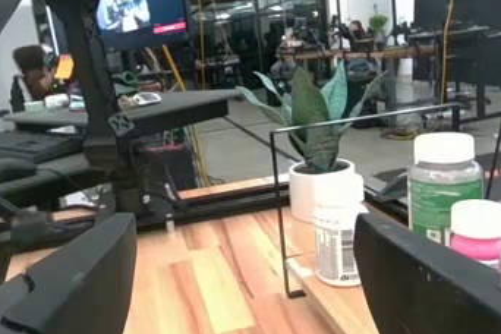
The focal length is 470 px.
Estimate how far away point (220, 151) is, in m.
3.851
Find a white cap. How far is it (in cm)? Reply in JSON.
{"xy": [478, 214], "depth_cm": 35.4}
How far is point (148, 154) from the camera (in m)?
0.746
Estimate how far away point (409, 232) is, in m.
0.091
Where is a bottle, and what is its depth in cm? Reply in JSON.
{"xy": [446, 173], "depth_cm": 41.4}
